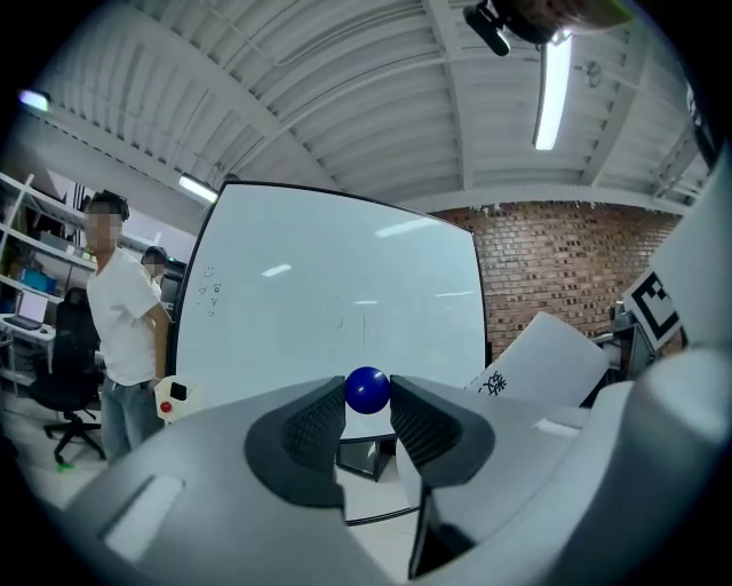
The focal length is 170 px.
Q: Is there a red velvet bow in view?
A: No
Q: Locate the small blue ball with one point.
A: <367, 389>
